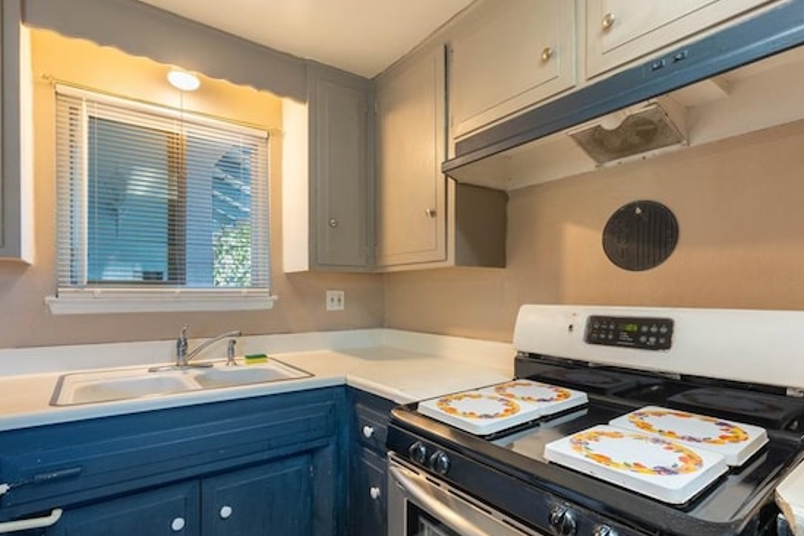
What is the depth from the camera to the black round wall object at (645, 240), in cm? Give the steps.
Edge pixels: (601, 234), (679, 234)
True span across the view ~ 24.5 cm
Apparent span = 679 - 601 = 78 px
Focal length ~ 410 px
Depth = focal length * true span / apparent span = 410 * 24.5 / 78 = 128.8 cm
